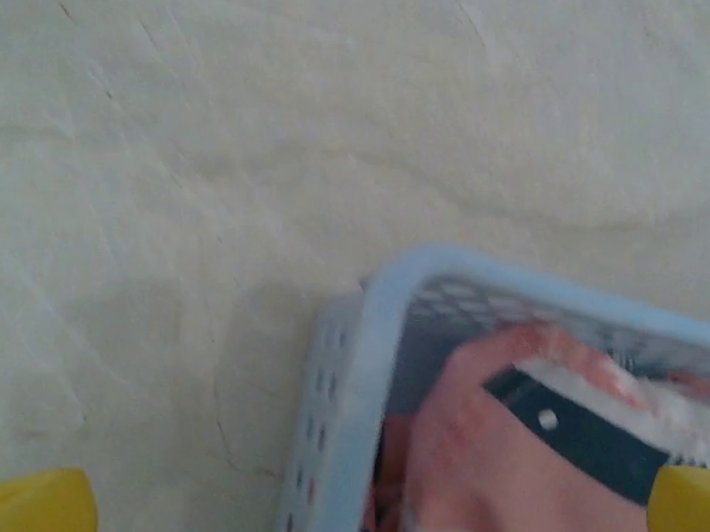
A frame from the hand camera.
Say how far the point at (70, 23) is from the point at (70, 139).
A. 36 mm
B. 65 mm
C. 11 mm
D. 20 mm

A. 36 mm

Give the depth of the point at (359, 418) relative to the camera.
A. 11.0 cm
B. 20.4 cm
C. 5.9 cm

A. 11.0 cm

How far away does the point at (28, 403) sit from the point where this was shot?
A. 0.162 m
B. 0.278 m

A. 0.162 m

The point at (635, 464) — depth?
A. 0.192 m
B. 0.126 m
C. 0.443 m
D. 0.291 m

B. 0.126 m

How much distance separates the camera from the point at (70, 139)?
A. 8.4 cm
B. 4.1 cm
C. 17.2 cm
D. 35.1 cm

C. 17.2 cm

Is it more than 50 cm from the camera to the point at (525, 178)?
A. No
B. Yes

A. No

